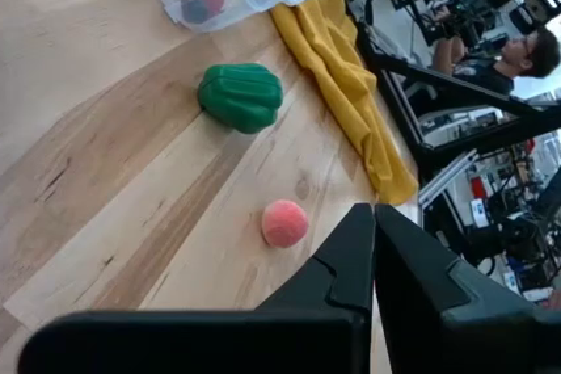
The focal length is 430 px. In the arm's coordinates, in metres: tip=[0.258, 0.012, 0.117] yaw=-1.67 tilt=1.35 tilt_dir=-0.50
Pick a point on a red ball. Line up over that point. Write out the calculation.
Red ball: at (283, 219)
Spot straight below the gripper: (49, 330)
Error right in the image ≈ 0.110 m
Error up in the image ≈ 0.113 m
Image right, in the arm's axes = (cos(yaw), sin(yaw)) = (cos(-1.67), sin(-1.67)) = (-0.099, -0.995)
Image up, in the arm's axes = (-sin(yaw), cos(yaw)) = (0.995, -0.099)
Move = error right × image right + error up × image up = 0.110 × (-0.099, -0.995) + 0.113 × (0.995, -0.099) = (0.102, -0.121) m
New position = tip + move = (0.258, 0.012) + (0.102, -0.121) = (0.360, -0.109) m
Distance to move = √(0.102² + (-0.121)²) = 0.158 m
Already lined up (within 0.02 m)? 0.158 ≥ 0.02, so no
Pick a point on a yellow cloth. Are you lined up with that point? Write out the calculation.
Yellow cloth: at (316, 28)
Spot straight below the gripper: (49, 330)
Error right in the image ≈ 0.123 m
Error up in the image ≈ 0.395 m
Image right, in the arm's axes = (cos(yaw), sin(yaw)) = (cos(-1.67), sin(-1.67)) = (-0.099, -0.995)
Image up, in the arm's axes = (-sin(yaw), cos(yaw)) = (0.995, -0.099)
Move = error right × image right + error up × image up = 0.123 × (-0.099, -0.995) + 0.395 × (0.995, -0.099) = (0.381, -0.161) m
New position = tip + move = (0.258, 0.012) + (0.381, -0.161) = (0.639, -0.149) m
Distance to move = √(0.381² + (-0.161)²) = 0.414 m
Lined up (within 0.02 m)? 0.414 ≥ 0.02, so no
